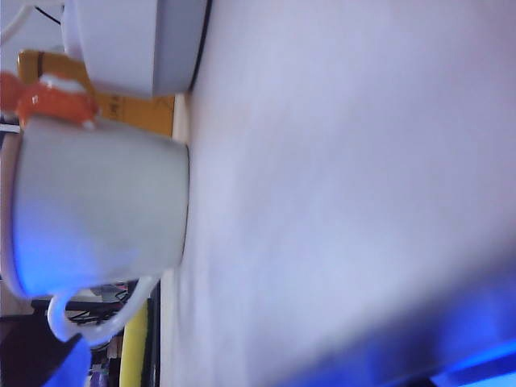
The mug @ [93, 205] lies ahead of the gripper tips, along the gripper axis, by 3.1 in.
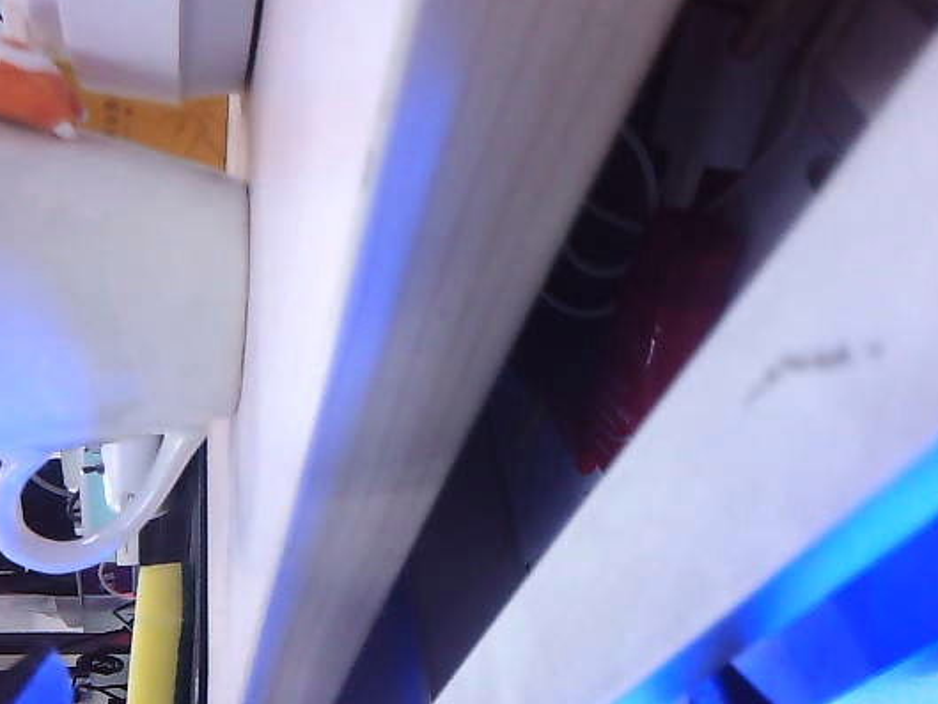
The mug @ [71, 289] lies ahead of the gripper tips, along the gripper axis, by 4.6 in.
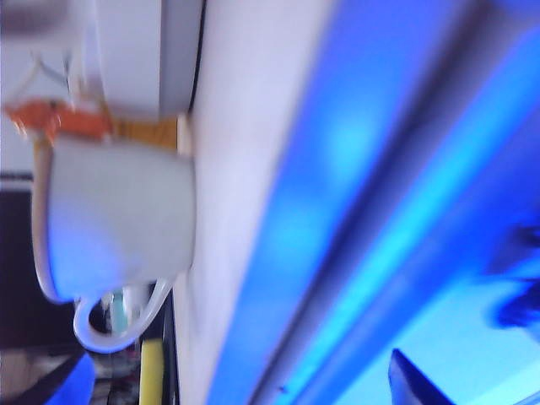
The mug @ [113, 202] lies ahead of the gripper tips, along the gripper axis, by 4.4 in.
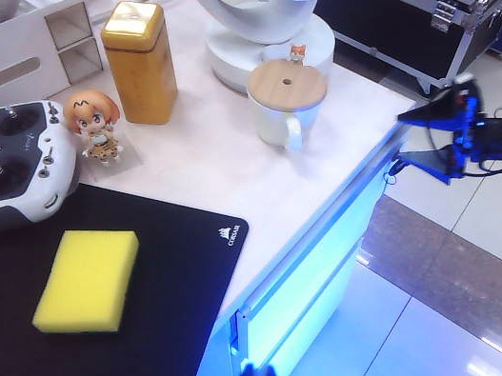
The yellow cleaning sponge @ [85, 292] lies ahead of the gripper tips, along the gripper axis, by 9.6 in.
